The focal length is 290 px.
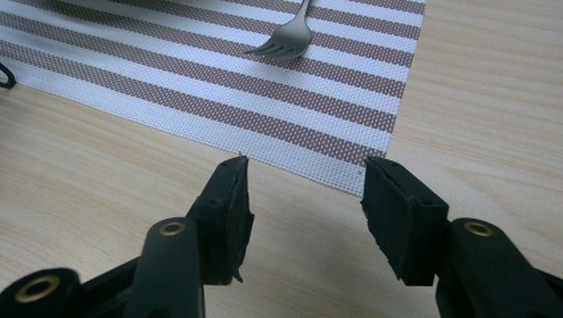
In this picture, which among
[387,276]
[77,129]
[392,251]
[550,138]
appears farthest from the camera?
[77,129]

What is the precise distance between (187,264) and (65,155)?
0.460 ft

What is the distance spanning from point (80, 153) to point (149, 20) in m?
0.102

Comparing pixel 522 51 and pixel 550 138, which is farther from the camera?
pixel 522 51

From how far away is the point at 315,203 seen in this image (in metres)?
0.132

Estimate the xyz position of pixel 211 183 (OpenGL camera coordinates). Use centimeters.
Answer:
(-1.9, -0.7, -7.8)

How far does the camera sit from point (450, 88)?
6.10 inches

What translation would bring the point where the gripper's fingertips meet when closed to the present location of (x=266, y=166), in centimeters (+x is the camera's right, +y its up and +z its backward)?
(-1.6, 0.3, -3.0)

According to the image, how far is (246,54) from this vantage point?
0.571ft

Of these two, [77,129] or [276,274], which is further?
[77,129]

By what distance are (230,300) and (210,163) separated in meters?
0.064

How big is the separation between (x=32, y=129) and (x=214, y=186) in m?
0.152

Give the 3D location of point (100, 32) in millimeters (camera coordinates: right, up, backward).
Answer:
(-122, 85, -193)

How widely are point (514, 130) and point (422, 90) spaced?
4.7 cm

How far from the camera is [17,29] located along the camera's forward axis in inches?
7.86

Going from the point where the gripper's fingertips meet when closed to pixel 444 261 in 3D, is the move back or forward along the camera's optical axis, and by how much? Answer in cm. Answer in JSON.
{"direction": "back", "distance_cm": 4.4}

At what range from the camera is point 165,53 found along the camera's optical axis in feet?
0.589

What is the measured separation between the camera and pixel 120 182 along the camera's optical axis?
0.144 m

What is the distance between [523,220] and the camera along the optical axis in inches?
4.86

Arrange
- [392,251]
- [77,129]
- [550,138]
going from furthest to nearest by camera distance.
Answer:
[77,129], [550,138], [392,251]

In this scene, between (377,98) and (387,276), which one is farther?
(377,98)

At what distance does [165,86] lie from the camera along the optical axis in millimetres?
168

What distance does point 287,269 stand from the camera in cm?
12.1

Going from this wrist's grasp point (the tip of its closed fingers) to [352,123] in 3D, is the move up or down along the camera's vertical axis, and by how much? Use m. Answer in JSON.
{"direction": "up", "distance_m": 0.025}

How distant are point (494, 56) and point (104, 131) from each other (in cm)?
22.3

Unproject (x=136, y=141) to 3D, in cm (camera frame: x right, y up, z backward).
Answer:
(-7.7, 0.9, -15.4)

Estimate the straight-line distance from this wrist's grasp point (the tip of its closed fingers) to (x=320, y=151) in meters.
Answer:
0.034
